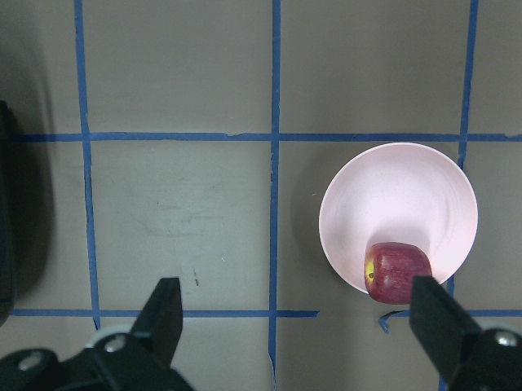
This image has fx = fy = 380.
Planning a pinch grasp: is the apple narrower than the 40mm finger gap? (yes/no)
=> no
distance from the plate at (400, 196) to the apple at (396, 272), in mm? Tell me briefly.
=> About 109mm.
